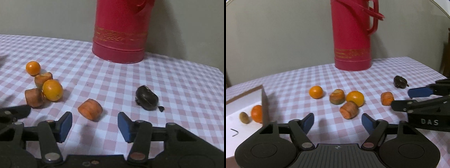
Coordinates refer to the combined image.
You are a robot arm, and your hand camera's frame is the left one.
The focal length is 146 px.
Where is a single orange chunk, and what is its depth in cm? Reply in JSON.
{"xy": [90, 109], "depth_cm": 19.1}
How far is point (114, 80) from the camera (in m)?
0.295
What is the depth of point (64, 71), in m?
0.309
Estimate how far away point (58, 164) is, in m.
0.052
